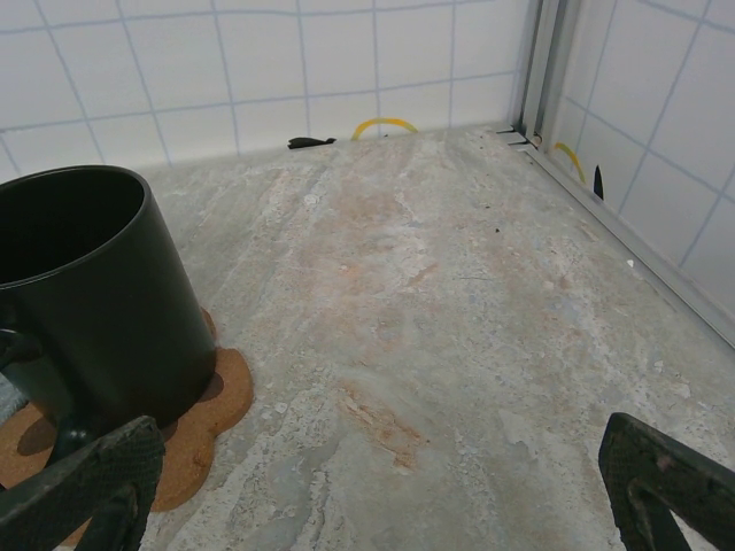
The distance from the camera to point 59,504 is 7 cm.
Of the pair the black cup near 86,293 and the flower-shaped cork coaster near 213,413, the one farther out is the flower-shaped cork coaster.
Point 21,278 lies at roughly 20 cm from the camera.
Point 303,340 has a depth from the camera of 25 cm.
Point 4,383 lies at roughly 23 cm from the camera.
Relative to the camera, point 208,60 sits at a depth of 41 cm.
